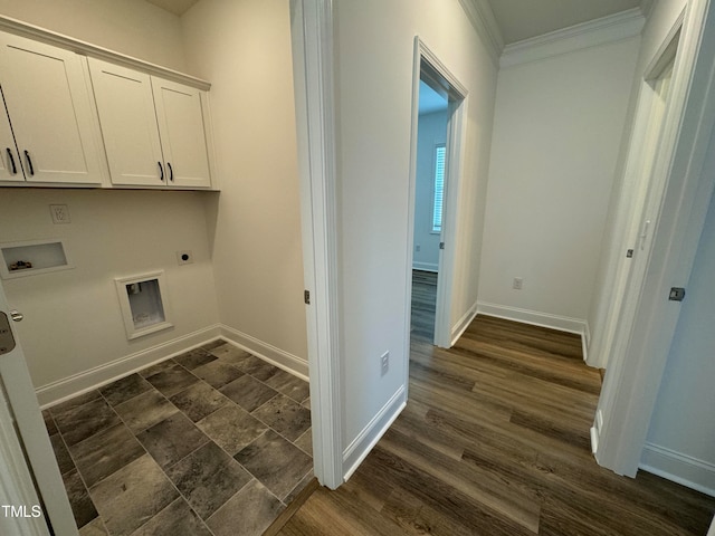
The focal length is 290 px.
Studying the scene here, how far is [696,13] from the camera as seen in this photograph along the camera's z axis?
1145 millimetres

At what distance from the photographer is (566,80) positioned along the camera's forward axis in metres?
2.62

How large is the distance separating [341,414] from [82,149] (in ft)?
7.14

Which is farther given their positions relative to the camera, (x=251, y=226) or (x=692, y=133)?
(x=251, y=226)

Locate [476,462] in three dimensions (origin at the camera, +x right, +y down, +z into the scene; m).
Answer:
(0.64, 1.04, 1.53)

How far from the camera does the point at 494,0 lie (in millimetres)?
2150

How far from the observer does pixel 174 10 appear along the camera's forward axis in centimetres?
220

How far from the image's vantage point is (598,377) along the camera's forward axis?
2232mm

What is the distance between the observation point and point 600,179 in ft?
8.61

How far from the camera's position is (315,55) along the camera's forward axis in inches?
38.1

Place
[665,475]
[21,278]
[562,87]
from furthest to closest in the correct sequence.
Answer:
[562,87], [21,278], [665,475]

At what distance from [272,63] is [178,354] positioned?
8.07 ft

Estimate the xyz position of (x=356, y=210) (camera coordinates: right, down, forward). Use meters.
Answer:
(0.00, -0.25, 1.25)

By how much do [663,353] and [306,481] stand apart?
69.7 inches

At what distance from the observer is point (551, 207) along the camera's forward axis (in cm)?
287

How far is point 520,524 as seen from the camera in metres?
1.24

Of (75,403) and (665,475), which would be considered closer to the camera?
(665,475)

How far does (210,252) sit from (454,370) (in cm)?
241

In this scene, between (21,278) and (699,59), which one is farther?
(21,278)

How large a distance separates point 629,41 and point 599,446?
10.1 feet

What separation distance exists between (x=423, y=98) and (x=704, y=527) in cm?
467

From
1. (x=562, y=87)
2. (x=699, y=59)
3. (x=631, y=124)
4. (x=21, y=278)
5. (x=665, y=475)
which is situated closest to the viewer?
(x=699, y=59)

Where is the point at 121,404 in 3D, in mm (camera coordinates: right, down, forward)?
(-1624, 941, 1962)
